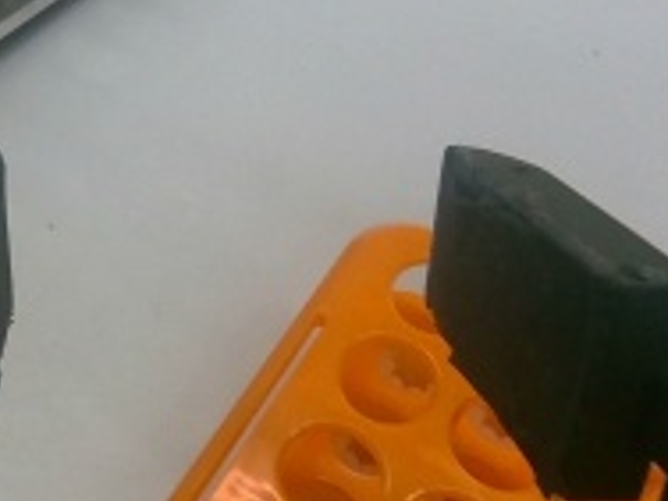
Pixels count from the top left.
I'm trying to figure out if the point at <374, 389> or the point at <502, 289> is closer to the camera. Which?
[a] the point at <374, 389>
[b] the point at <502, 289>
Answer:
b
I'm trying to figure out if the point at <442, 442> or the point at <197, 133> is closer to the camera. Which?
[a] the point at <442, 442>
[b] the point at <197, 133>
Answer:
a
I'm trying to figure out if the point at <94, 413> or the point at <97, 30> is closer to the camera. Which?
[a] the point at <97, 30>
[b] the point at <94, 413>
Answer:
b
